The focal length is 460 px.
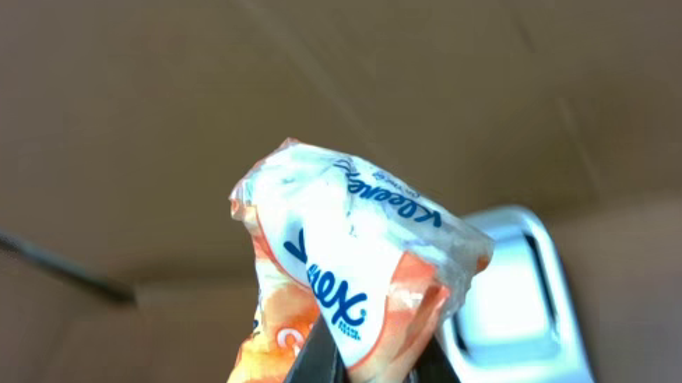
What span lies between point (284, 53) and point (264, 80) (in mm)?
31

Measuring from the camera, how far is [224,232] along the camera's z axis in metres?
0.529

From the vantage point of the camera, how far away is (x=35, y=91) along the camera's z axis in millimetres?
390

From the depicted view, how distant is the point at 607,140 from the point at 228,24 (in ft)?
0.935

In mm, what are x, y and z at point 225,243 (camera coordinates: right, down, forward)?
(-135, 61, 550)

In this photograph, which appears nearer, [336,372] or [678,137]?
[336,372]

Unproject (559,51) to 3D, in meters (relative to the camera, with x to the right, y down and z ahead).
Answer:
(0.139, -0.089, 0.274)

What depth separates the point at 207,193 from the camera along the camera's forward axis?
18.54 inches

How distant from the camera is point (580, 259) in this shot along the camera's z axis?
36.5 cm

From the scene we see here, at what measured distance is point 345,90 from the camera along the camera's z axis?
1.082 ft

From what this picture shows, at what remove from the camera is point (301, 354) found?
76 mm

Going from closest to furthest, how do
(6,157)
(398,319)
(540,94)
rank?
(398,319) < (540,94) < (6,157)

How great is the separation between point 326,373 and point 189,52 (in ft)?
1.010

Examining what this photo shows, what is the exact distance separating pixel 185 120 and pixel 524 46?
0.896ft

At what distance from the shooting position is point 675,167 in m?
0.332

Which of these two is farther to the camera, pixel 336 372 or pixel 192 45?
pixel 192 45

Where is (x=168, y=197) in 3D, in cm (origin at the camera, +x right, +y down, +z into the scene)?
(-18.0, 0.6, 49.1)

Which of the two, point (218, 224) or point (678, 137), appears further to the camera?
point (218, 224)

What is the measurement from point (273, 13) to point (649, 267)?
32.9cm

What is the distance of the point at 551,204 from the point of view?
39.2 cm

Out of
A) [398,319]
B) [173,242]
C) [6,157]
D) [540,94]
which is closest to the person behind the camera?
[398,319]

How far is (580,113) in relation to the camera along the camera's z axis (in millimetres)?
310

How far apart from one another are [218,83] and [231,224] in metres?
0.205
